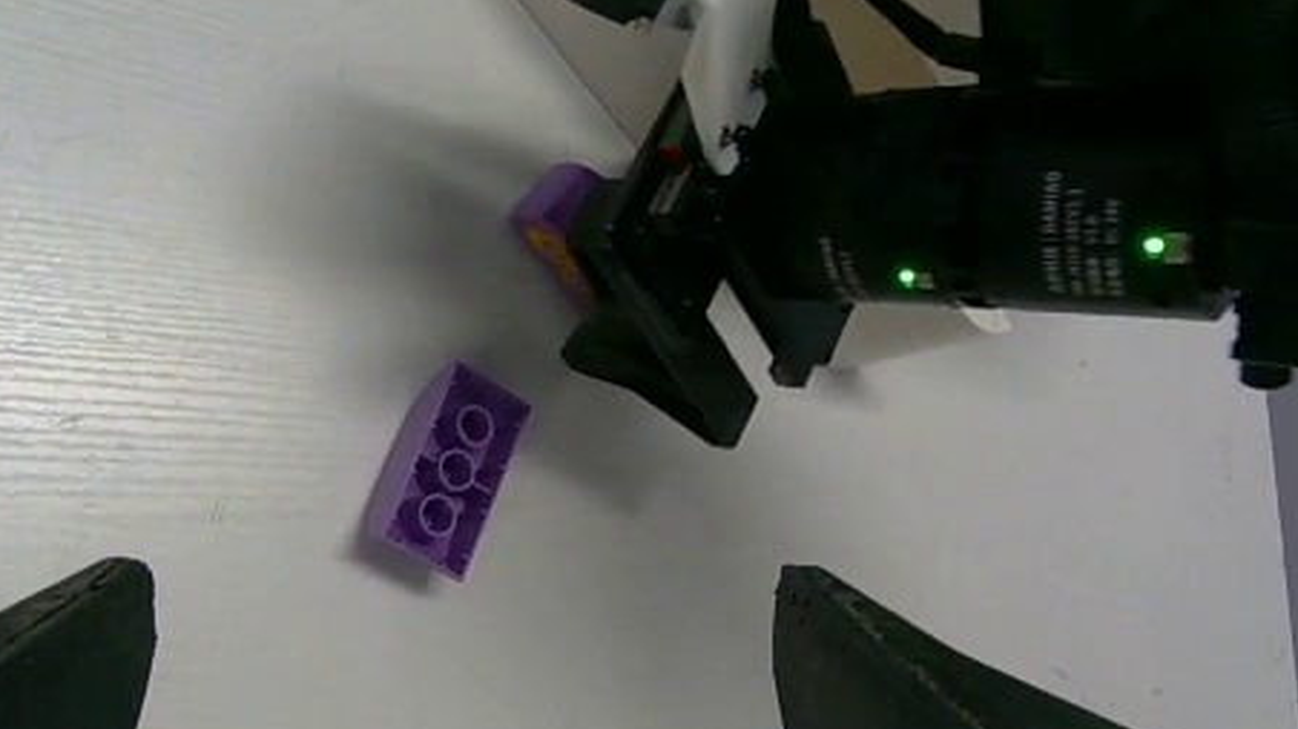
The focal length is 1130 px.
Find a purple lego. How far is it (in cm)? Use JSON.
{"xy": [452, 452], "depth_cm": 35.5}
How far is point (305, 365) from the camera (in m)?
0.356
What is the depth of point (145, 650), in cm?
15.0
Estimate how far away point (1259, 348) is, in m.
0.224
